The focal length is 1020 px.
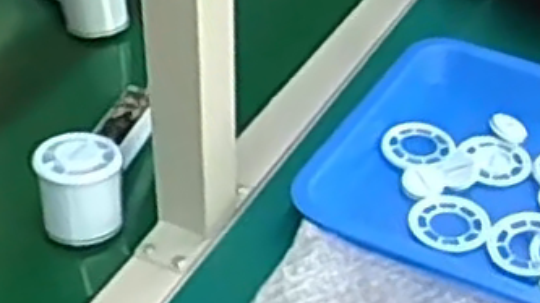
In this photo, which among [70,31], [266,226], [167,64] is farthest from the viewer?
[70,31]

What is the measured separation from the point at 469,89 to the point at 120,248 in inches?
12.53

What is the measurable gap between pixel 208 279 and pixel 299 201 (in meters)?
0.091

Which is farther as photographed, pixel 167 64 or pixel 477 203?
pixel 477 203

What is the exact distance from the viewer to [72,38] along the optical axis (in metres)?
0.937

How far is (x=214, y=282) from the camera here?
2.146 feet

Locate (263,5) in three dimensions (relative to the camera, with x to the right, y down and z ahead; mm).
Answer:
(-8, -209, 1489)

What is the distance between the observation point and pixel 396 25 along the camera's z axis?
90.8cm

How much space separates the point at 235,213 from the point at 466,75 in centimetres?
26.0

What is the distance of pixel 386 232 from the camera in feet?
2.299

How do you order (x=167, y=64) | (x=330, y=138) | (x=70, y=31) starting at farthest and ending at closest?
(x=70, y=31), (x=330, y=138), (x=167, y=64)

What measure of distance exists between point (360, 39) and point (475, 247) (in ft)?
0.943

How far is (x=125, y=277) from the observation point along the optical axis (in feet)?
2.260

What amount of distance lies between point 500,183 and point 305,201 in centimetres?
15.9

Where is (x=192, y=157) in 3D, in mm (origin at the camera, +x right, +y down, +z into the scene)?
(-50, 4, 664)

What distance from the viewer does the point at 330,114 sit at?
82.3cm

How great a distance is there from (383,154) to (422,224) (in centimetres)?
8.0

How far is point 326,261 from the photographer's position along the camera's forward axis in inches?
26.12

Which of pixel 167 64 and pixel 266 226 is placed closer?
pixel 167 64

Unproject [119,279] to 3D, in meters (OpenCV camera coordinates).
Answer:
(-0.101, 0.086, 0.688)

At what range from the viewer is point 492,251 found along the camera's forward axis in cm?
70.5

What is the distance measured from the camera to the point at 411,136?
79.2 centimetres

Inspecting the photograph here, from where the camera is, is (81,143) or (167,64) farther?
(81,143)
